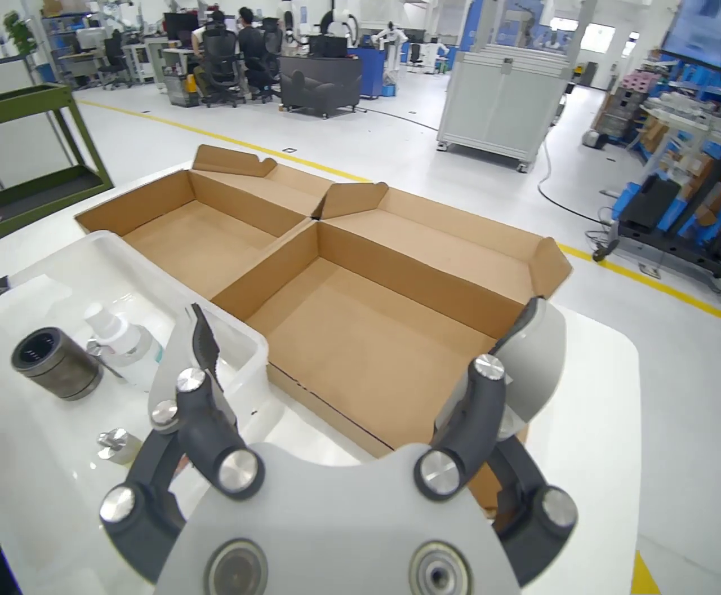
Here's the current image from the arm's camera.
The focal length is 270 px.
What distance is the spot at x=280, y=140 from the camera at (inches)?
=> The depth is 101.6 inches.
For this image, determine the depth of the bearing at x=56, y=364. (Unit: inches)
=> It's roughly 9.7 inches from the lens.
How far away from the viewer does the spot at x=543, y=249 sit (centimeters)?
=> Depth: 42.7 centimeters.
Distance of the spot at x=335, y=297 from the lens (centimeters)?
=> It's about 38.9 centimeters away.
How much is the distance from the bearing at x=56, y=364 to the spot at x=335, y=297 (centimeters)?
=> 30.9 centimeters or so.
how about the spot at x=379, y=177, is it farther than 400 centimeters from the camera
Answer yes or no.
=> no
